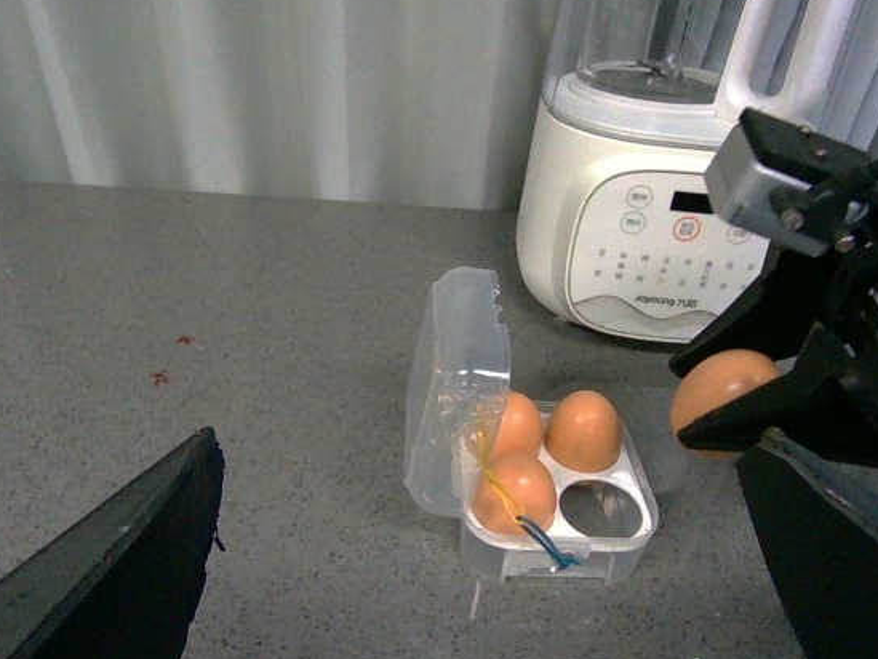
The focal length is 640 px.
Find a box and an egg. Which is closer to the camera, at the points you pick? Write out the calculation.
Box: at (626, 519), depth ≈ 32.1 cm
Egg: at (723, 391), depth ≈ 25.8 cm
Comparison: 25.8 < 32.1
Closer: egg
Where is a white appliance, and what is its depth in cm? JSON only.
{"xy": [650, 229], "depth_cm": 43.8}
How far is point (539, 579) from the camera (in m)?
0.326
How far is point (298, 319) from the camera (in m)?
0.524
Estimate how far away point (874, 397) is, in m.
0.203
